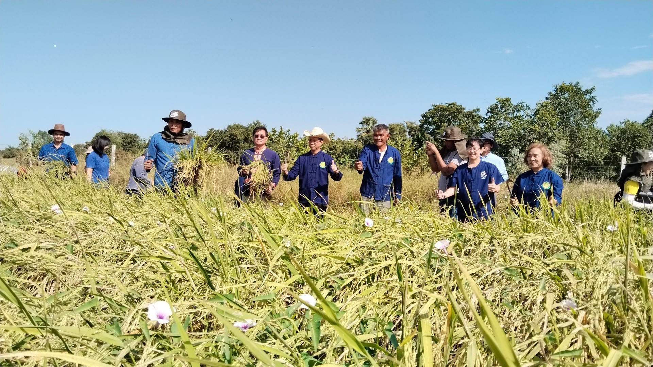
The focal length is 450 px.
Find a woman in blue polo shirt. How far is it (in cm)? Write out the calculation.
Location: (473, 185)
Opposite edges: (470, 219), (479, 138)
Apparent size = sqrt((479 - 470)^2 + (219 - 138)^2) = 81 px
Real size: about 85.9 cm
Distance from the camera = focal length * real size / apparent size = 450 * 85.9 / 81 = 477.2 cm
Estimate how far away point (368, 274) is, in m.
2.370
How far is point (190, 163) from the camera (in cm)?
460.4
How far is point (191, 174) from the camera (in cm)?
462.0
